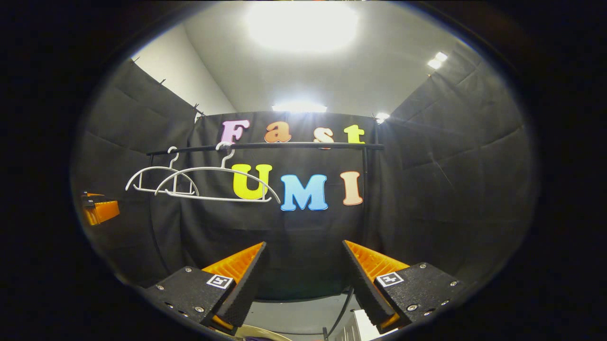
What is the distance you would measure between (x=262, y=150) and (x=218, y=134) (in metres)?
0.470

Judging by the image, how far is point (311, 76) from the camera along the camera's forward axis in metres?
2.079

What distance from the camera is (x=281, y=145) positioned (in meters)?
0.416

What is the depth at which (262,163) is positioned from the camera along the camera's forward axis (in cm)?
113.6

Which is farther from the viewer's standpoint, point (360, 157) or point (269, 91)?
point (269, 91)

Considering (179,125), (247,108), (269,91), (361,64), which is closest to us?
(179,125)

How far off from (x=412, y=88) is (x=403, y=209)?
2.792 metres

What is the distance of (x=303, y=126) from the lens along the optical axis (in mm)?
1285

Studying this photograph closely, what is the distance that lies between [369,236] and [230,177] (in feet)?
3.750

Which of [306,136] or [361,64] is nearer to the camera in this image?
[306,136]

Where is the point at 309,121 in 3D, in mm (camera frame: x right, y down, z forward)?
(51, -547, 1310)

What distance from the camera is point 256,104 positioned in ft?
9.414

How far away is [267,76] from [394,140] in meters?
2.340

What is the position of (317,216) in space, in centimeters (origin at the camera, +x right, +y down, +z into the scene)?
(9.3, 33.8, 103.2)

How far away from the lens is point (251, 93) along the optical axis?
2474mm

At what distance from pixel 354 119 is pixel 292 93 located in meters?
1.813

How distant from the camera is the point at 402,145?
851 mm

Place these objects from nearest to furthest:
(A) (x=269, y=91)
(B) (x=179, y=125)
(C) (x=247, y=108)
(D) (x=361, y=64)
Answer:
(B) (x=179, y=125) → (D) (x=361, y=64) → (A) (x=269, y=91) → (C) (x=247, y=108)

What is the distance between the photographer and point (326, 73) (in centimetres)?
199.7

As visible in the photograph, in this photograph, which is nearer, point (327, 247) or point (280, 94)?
point (327, 247)

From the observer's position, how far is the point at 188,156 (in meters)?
1.038

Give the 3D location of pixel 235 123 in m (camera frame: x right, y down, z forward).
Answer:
(-0.631, -0.526, 1.225)

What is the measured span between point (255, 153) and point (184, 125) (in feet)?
2.650
